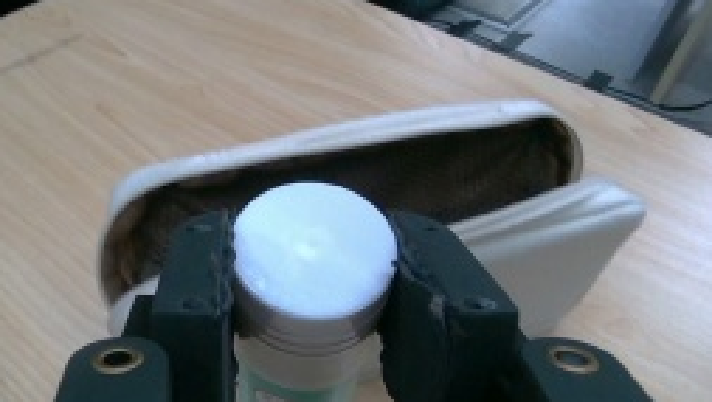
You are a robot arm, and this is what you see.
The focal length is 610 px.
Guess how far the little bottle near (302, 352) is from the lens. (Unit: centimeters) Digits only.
9.3
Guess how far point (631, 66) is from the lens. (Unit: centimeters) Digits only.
174.5
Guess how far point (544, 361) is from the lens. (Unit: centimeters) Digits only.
7.3
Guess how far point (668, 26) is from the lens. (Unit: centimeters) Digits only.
164.3
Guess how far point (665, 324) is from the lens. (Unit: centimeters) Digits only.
32.9
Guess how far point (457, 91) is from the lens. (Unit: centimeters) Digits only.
45.8
